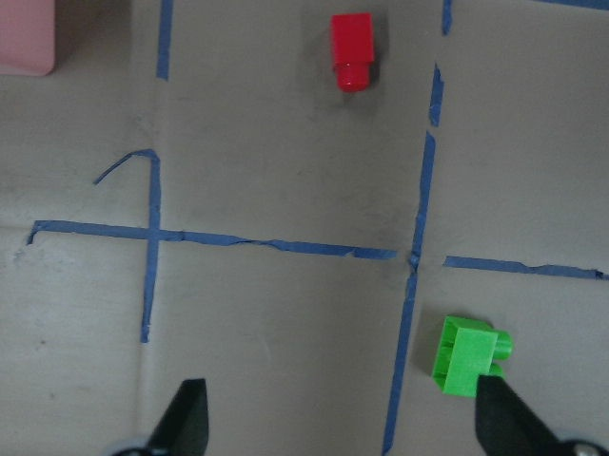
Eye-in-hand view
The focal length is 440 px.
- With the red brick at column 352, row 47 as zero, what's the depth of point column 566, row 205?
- 5.9 cm.
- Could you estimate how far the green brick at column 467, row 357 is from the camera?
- 38.8 cm.
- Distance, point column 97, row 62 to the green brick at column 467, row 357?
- 40.8 cm.
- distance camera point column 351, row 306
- 41.4 cm.
